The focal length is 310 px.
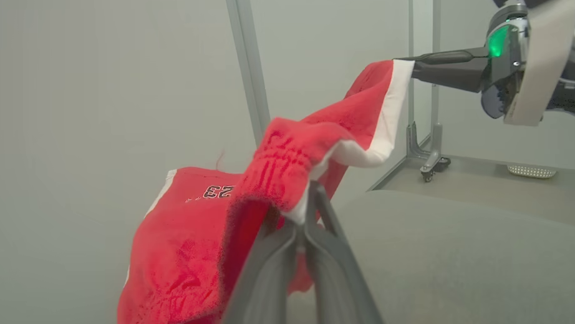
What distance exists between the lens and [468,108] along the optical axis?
1277mm

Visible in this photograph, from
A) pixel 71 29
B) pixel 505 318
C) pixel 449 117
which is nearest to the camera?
pixel 505 318

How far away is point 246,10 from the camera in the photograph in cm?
69.1

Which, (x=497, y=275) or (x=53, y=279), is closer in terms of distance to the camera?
(x=497, y=275)

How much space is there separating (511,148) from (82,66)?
1464mm

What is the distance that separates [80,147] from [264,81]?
1.374 ft

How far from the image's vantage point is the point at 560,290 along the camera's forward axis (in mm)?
357

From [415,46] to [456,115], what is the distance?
0.364 metres

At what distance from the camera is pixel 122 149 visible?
0.551 m

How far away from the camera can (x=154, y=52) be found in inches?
22.22

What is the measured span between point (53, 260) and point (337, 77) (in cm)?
84.8

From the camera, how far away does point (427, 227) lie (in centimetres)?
52.2

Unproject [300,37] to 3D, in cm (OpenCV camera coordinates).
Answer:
(3.7, -33.7, 83.4)

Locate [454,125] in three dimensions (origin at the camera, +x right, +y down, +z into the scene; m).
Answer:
(0.754, -0.165, 1.343)

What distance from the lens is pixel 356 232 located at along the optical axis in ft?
1.800

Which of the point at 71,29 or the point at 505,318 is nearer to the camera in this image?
the point at 505,318

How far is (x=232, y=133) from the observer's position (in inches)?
28.50

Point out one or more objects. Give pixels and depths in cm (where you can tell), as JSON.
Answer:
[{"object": "gathered elastic waistband", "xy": [280, 163]}, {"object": "red garment", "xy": [186, 241]}, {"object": "metal frame post", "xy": [242, 55], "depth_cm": 70.8}]
